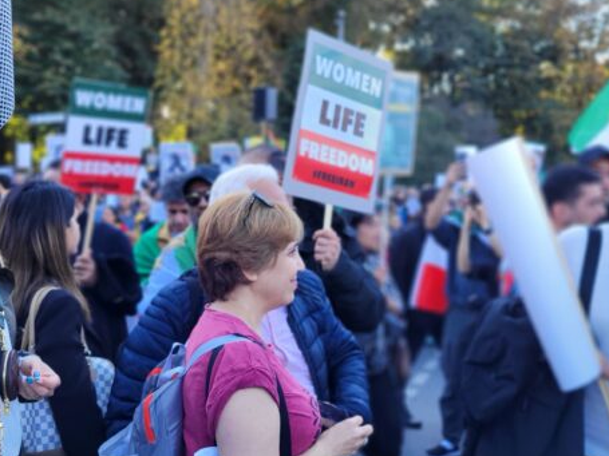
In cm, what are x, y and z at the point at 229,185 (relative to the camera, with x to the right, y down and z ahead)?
(-28, -16, 353)

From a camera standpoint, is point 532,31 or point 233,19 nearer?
point 233,19

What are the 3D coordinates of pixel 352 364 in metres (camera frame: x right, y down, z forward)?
(0.17, 0.48, 3.34)

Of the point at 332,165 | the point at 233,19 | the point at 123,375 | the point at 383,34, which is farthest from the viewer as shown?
the point at 383,34

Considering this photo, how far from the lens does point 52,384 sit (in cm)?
252

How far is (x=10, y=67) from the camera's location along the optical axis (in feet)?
5.79

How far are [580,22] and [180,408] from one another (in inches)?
1894

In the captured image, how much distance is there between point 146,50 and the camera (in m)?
37.2

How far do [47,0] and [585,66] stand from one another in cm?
2637

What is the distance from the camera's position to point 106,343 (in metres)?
4.63

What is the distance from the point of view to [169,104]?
25.9 m

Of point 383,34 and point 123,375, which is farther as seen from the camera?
point 383,34

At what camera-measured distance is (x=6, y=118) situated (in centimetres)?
175

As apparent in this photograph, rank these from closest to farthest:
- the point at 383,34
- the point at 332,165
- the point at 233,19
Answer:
1. the point at 332,165
2. the point at 233,19
3. the point at 383,34

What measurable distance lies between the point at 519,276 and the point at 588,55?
1827 inches

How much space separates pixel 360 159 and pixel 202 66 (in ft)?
72.5

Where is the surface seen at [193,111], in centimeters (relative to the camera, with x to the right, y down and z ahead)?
(-303, -317, 2549)

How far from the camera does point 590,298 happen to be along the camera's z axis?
11.1 feet

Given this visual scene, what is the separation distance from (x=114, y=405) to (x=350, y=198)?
167 cm

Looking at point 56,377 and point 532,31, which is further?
point 532,31

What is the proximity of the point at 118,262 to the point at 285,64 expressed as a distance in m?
30.9

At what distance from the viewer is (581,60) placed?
46.8 metres

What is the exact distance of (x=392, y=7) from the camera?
143ft
